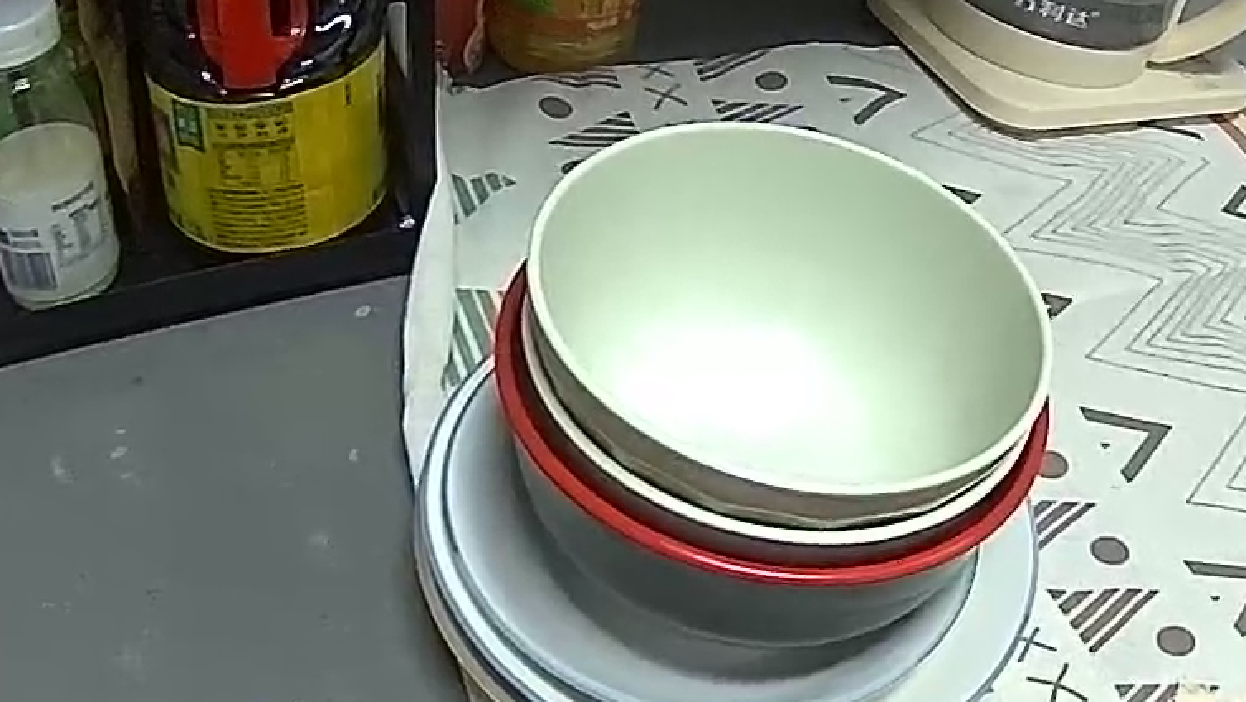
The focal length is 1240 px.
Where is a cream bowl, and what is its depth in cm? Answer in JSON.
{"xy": [771, 317], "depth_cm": 41.4}
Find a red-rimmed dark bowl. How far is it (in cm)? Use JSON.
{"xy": [735, 600], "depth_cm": 32.6}
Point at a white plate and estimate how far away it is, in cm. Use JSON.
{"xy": [588, 638], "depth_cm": 35.8}
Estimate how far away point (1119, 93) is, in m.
0.67
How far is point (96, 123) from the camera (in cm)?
44.5
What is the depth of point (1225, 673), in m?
0.44
